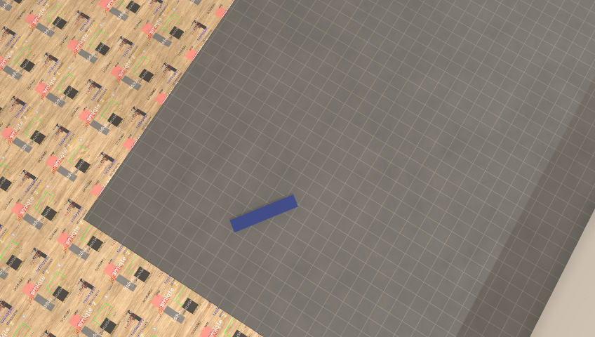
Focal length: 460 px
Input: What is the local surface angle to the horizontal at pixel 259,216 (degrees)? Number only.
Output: 0
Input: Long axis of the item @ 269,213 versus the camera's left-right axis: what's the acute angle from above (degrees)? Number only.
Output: 22
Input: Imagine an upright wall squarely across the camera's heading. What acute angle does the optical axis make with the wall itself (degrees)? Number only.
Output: 10
